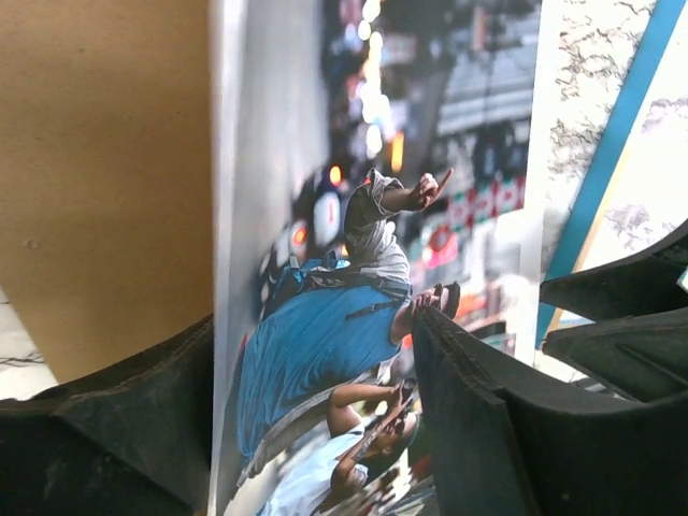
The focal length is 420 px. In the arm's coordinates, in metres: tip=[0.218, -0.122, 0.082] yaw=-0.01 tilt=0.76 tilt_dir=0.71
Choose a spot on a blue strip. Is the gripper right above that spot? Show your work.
Blue strip: at (567, 257)
Where the gripper would land: (251, 257)
Offset right in the image ≈ 0.278 m
Offset up in the image ≈ -0.063 m
Image right, in the arm's axes = (cos(yaw), sin(yaw)) = (cos(-0.01), sin(-0.01)) = (1.000, -0.010)
Image up, in the arm's axes = (-sin(yaw), cos(yaw)) = (0.010, 1.000)
Move = offset right × image right + offset up × image up = 0.278 × (1.000, -0.010) + (-0.063) × (0.010, 1.000) = (0.277, -0.066) m
Target = tip + move = (0.218, -0.122) + (0.277, -0.066) = (0.495, -0.188) m
Length of the move = √(0.277² + (-0.066)²) = 0.285 m
Lined up (within 0.02 m)? 0.285 ≥ 0.02, so no
